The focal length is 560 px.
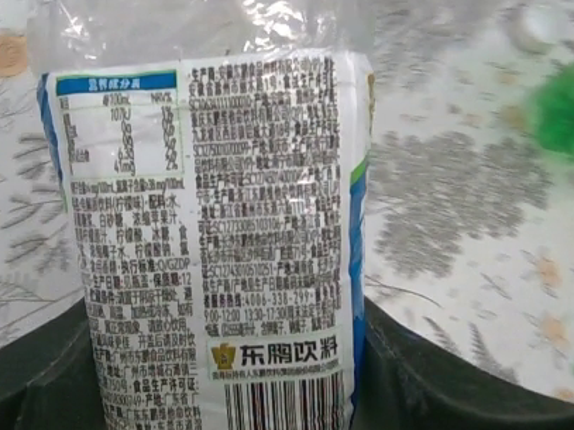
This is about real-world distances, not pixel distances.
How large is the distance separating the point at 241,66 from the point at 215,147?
13 mm

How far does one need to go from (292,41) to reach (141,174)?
0.105ft

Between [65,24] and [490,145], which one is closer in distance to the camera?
[65,24]

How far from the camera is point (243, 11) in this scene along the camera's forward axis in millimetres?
89

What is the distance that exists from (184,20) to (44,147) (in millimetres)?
246

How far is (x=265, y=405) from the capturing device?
0.304 ft

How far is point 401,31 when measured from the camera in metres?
0.352

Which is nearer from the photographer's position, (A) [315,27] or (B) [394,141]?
(A) [315,27]

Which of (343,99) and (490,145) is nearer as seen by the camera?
(343,99)

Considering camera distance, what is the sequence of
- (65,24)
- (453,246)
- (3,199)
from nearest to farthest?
(65,24), (3,199), (453,246)

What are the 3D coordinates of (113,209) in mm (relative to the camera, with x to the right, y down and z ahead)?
(-28, -1, 88)

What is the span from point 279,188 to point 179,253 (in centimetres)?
1.9

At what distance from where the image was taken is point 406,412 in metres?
0.080

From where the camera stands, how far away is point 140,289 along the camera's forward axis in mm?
89

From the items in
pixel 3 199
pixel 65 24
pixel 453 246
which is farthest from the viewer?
pixel 453 246

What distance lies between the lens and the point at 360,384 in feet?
0.353

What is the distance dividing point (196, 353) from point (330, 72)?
50mm

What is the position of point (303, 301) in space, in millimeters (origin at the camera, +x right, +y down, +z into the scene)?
(3, 14, 91)

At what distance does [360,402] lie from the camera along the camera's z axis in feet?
0.354

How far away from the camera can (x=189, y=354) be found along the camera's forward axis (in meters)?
0.091

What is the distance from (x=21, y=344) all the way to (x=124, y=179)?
0.115 feet

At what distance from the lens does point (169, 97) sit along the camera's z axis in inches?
3.38

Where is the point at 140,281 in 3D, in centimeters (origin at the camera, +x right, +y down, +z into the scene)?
(-2.4, 1.1, 8.9)
